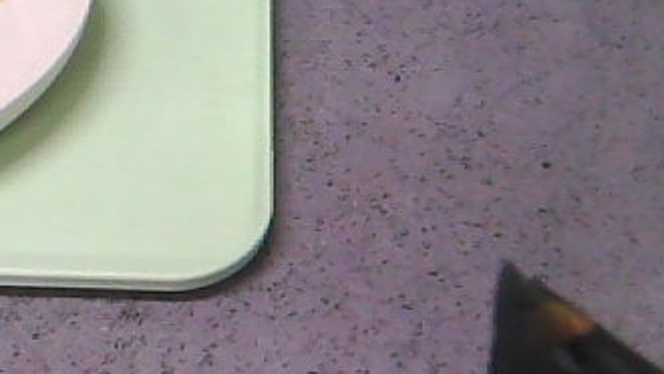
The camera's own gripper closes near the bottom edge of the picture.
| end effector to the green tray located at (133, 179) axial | 23.7 centimetres. |
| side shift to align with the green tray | Left: 2.5 centimetres. |
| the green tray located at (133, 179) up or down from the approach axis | Down. |
